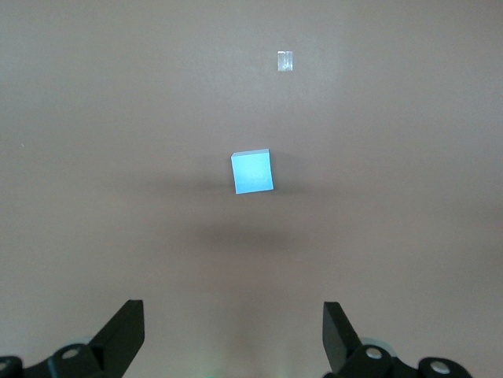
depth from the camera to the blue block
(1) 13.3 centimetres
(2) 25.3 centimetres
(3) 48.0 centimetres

(3)

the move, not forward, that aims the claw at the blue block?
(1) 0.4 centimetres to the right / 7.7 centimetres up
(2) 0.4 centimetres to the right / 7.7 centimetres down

(1)

